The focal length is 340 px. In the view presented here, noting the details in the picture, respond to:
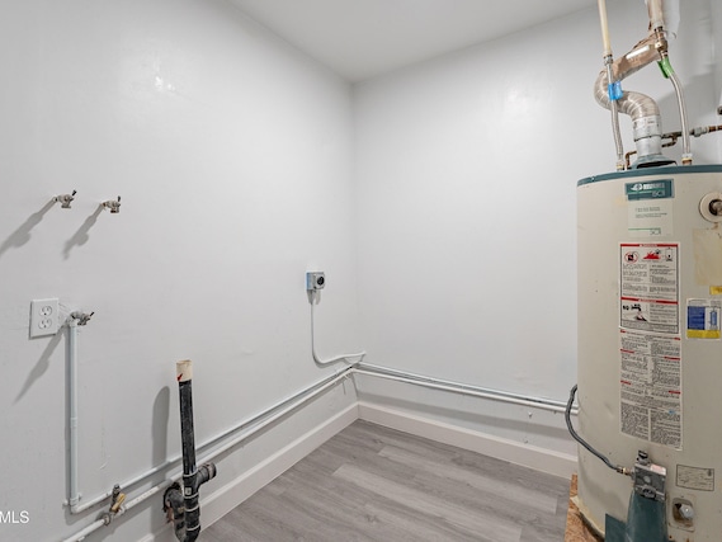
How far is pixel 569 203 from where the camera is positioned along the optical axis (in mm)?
2006

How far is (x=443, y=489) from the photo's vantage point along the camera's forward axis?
189 centimetres

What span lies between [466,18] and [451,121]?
1.85 feet

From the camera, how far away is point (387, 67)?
2530 millimetres

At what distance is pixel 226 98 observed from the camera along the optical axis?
177cm

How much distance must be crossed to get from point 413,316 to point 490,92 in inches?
62.5

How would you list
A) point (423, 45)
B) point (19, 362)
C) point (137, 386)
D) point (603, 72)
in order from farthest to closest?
point (423, 45)
point (603, 72)
point (137, 386)
point (19, 362)

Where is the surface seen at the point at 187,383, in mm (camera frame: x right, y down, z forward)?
(-762, 492, 1430)

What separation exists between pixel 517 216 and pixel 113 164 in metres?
2.14

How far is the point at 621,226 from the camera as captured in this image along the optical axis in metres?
1.22

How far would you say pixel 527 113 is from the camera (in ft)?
6.92

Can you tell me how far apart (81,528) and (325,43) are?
9.04 feet

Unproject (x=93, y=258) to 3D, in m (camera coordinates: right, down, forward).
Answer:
(-1.03, -0.05, 1.24)

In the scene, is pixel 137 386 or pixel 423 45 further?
pixel 423 45

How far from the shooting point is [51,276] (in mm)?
1133

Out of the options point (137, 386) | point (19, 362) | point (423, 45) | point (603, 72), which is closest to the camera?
point (19, 362)

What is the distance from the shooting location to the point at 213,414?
166 centimetres

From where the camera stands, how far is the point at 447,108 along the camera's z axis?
2.36 meters

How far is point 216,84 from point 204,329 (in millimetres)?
1262

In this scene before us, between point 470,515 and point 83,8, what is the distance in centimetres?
276

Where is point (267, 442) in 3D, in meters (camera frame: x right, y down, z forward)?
(-0.56, 1.01, 1.95)

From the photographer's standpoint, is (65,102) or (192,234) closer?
(65,102)

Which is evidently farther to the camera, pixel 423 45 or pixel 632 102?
pixel 423 45
